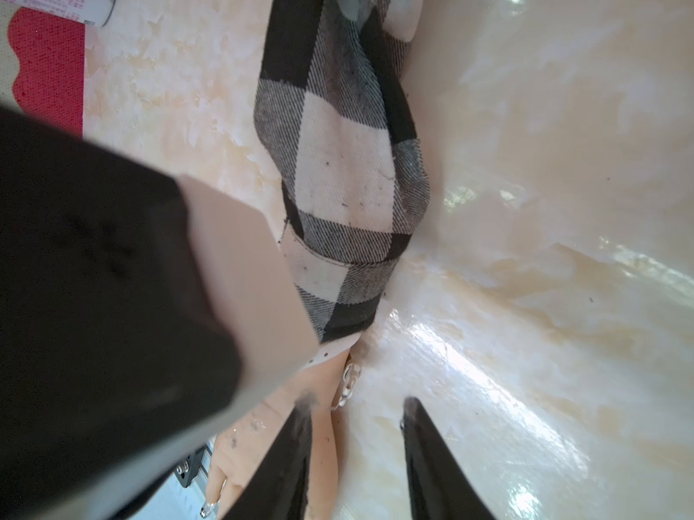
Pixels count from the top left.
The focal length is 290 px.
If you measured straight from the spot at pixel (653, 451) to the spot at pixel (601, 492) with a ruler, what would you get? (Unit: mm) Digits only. 26
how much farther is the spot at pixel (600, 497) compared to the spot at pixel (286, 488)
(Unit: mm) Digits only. 49
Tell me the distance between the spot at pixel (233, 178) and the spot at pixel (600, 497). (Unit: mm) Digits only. 254
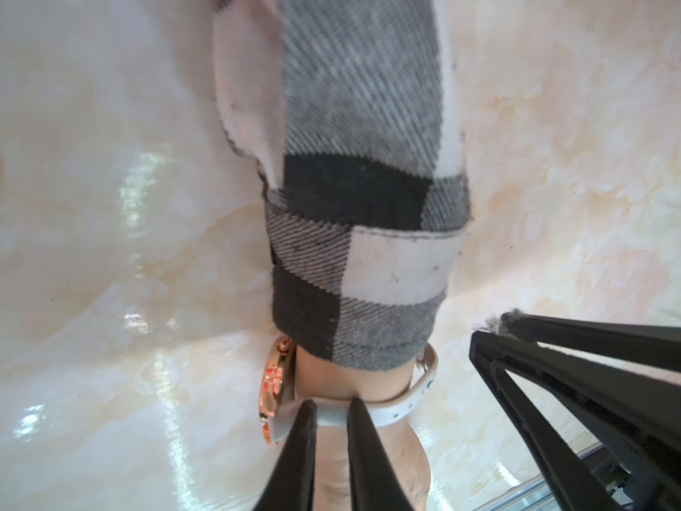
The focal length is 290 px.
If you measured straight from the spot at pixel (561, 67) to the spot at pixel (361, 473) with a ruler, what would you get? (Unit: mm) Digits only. 165
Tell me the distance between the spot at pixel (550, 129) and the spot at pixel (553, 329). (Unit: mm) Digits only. 91
